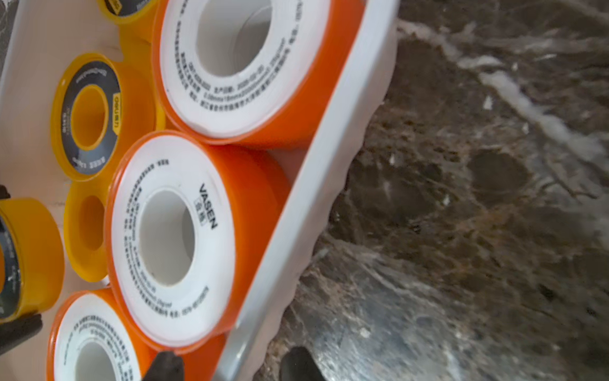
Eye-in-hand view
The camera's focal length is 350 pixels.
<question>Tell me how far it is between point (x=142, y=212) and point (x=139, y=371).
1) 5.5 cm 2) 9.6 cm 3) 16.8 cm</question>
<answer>1</answer>
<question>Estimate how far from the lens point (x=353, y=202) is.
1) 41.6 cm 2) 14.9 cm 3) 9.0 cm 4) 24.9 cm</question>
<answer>2</answer>
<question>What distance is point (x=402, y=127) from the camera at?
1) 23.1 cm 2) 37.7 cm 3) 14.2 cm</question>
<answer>3</answer>
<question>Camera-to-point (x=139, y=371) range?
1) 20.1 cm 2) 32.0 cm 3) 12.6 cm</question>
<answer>3</answer>
